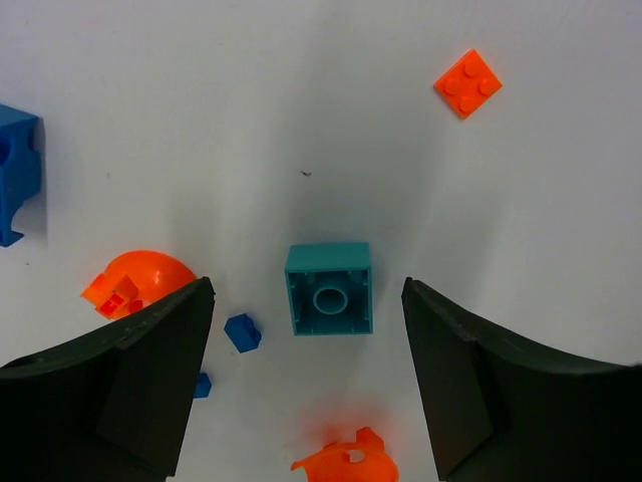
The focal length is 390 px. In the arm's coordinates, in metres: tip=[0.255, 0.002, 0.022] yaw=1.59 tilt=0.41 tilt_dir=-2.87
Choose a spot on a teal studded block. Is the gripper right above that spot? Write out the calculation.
Teal studded block: pixel (328, 276)
Spot straight below the gripper: (307, 289)
Gap right in the picture ≈ 0.008 m
Gap up in the picture ≈ 0.006 m
Picture right, in the arm's axes = (cos(yaw), sin(yaw)) = (cos(1.59), sin(1.59)) = (-0.019, 1.000)
Picture up, in the arm's axes = (-sin(yaw), cos(yaw)) = (-1.000, -0.019)
Move = gap right · picture right + gap up · picture up = 0.008 · (-0.019, 1.000) + 0.006 · (-1.000, -0.019) = (-0.006, 0.008) m
New position = tip + move = (0.255, 0.002) + (-0.006, 0.008) = (0.249, 0.010) m
Distance to move = √((-0.006)² + 0.008²) = 0.010 m
Lined up (within 0.02 m)? 0.010 < 0.02, so yes
